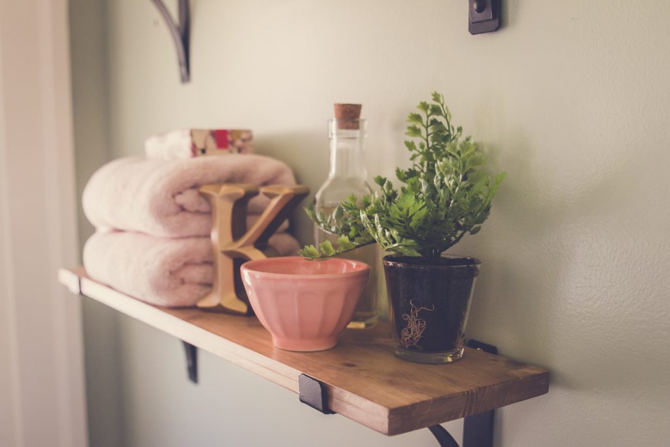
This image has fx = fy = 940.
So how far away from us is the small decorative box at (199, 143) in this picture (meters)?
approximately 1.107 m
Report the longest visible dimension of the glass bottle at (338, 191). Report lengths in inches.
approximately 9.2 in
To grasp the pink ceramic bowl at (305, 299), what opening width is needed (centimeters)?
approximately 10.1 cm
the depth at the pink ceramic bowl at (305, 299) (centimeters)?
approximately 86.2 cm
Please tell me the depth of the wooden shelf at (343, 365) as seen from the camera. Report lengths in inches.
approximately 33.2 in
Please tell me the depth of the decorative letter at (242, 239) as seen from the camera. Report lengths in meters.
approximately 1.030 m
